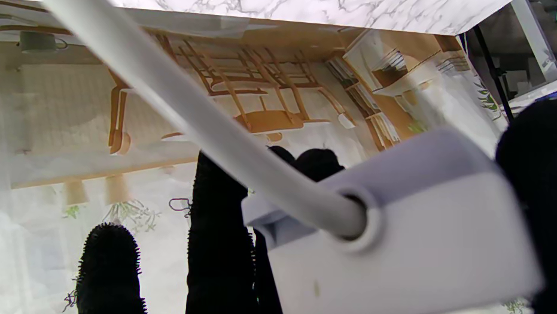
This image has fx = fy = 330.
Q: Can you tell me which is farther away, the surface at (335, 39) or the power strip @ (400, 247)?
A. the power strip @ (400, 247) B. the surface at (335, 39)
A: B
